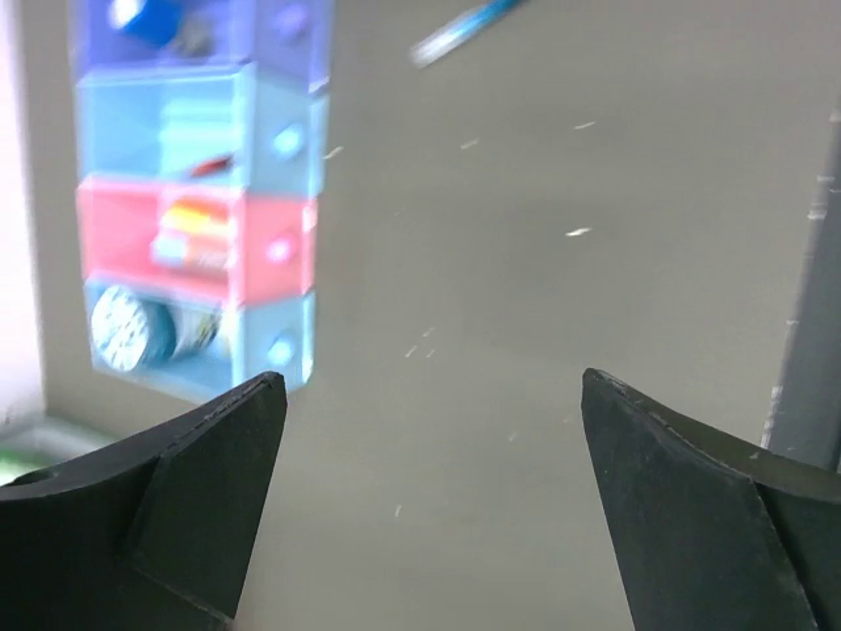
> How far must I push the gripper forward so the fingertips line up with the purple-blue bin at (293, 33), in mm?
Approx. 278 millimeters.
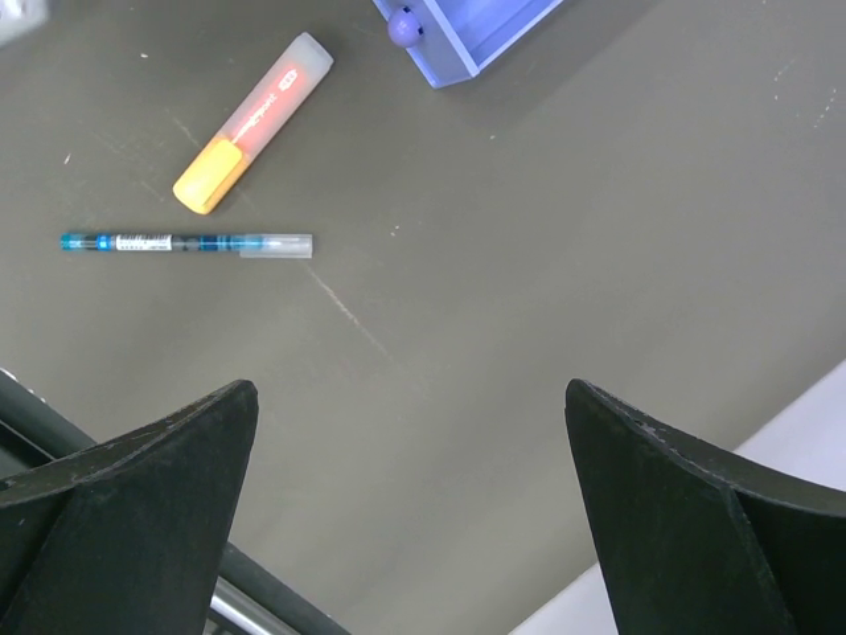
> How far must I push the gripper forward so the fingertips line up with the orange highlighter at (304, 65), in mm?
Approx. 214 millimeters.
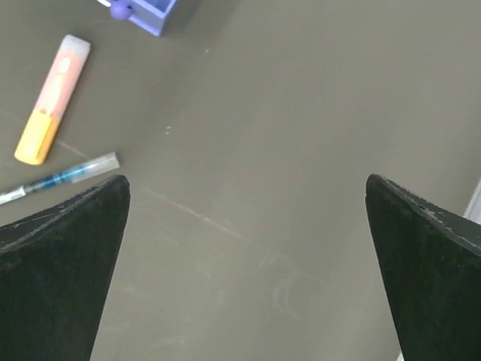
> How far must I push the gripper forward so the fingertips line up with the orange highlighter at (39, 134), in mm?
Approx. 137 millimeters.
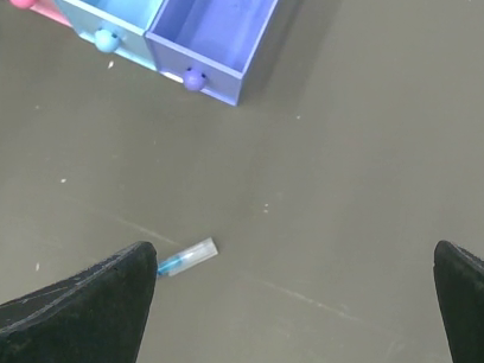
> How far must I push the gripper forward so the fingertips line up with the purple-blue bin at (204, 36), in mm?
Approx. 287 millimeters.
